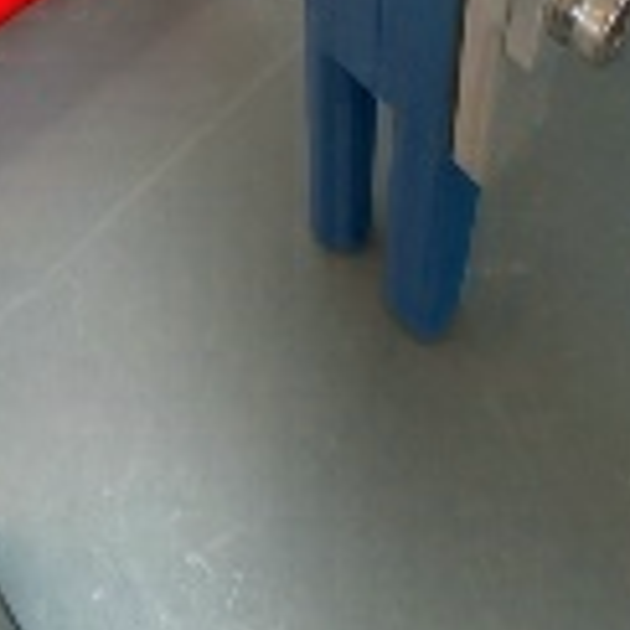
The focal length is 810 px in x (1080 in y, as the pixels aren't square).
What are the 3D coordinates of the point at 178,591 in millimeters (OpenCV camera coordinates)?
(-27, 40, 166)

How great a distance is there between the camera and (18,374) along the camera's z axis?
184 millimetres

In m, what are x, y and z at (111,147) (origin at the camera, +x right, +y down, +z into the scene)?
(-0.052, -0.032, 0.206)

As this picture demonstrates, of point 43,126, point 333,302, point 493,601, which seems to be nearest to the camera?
point 493,601

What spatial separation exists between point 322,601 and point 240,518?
0.021 meters

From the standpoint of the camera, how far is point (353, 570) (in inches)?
6.54

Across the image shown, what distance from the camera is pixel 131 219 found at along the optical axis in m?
0.198

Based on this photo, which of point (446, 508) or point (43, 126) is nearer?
point (446, 508)

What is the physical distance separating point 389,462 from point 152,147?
86mm

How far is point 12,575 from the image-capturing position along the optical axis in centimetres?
16.8

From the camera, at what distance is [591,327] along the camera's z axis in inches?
7.27

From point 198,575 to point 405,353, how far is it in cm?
5.6

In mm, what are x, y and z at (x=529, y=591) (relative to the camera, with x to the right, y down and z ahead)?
(43, 41, 164)

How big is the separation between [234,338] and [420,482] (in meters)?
0.048

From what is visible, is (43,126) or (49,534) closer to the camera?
(49,534)

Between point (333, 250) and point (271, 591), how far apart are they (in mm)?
60

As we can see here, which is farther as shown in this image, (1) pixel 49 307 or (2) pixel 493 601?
(1) pixel 49 307

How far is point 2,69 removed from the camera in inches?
8.55

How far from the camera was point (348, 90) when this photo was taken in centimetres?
15.8

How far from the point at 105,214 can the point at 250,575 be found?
7.6 cm

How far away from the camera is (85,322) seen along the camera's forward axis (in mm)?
188

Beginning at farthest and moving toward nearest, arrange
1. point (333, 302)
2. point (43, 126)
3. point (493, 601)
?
point (43, 126) → point (333, 302) → point (493, 601)

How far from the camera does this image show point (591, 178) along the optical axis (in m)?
0.201
